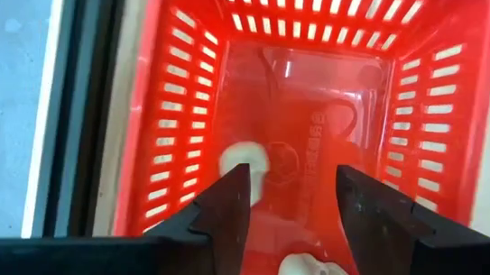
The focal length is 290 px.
For the fingers to point straight at the red basket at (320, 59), how much horizontal and vertical travel is needed, in centimetres?
1.6 to the right, 3.6 up
What's the depth to the red basket, in centimetres? Digits only.
14.8
